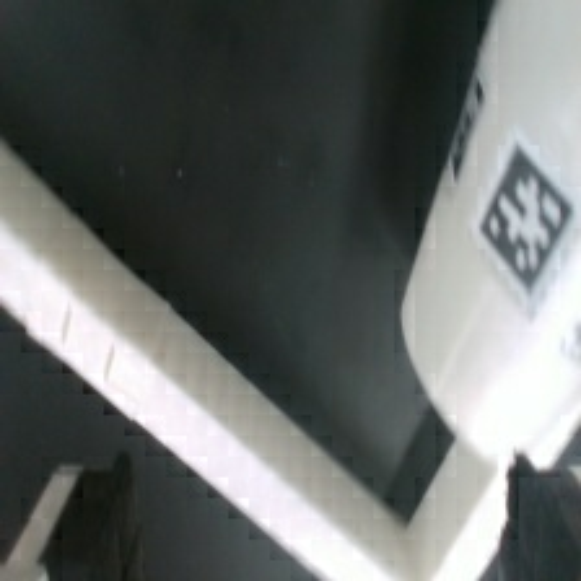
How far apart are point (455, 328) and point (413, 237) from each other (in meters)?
0.051

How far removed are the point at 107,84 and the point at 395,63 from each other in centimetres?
12.6

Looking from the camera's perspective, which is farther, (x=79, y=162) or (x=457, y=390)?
(x=79, y=162)

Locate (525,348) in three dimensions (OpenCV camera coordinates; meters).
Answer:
(0.075, 0.012, 0.134)

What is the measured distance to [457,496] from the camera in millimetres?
212

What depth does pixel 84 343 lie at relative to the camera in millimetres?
179

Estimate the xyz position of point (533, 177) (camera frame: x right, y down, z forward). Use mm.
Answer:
(72, -18, 124)

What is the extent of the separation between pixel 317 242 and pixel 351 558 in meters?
0.090

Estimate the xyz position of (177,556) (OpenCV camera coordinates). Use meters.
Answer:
(-0.070, 0.091, 0.246)

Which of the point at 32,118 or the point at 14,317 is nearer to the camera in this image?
the point at 32,118

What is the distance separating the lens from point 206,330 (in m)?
0.210

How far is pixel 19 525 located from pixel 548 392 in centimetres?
27.6

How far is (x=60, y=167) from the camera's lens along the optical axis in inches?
7.53

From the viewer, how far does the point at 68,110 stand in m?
0.185

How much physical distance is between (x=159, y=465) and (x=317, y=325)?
0.102 m

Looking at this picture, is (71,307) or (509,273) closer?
(509,273)

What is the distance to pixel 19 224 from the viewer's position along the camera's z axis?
0.171 m

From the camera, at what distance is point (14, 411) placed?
0.737ft

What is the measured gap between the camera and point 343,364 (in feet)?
0.696

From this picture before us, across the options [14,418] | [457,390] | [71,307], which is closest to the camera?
[457,390]

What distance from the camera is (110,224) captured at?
197 mm

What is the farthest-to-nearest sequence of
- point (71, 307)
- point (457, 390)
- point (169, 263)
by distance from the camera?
point (169, 263) → point (71, 307) → point (457, 390)

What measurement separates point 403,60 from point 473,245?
0.060 m
